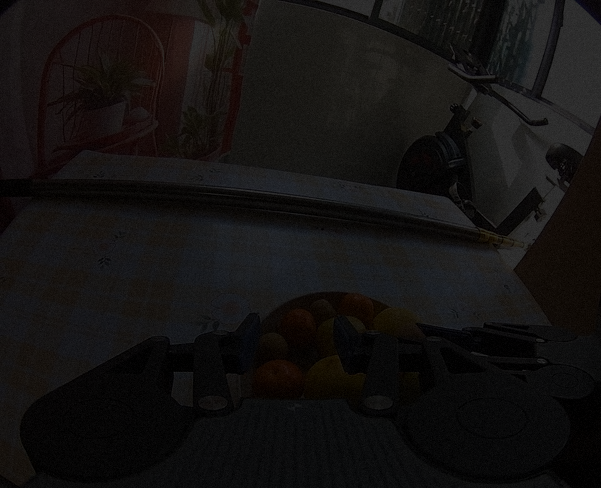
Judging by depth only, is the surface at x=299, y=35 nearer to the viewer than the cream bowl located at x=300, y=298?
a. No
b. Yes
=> a
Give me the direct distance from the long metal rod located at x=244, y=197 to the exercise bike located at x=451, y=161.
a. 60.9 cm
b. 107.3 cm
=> b
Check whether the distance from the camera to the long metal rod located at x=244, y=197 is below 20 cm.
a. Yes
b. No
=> b
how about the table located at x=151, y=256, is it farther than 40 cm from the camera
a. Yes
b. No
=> b
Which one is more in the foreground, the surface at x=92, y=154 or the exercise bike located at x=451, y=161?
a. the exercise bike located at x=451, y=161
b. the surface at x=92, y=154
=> b
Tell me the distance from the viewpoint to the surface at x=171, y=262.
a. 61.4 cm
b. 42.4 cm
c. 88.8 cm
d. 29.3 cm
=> d
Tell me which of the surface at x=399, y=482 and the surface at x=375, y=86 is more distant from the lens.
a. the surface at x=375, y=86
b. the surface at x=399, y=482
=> a
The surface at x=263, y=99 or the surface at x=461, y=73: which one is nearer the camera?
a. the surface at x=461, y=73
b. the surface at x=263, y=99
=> a
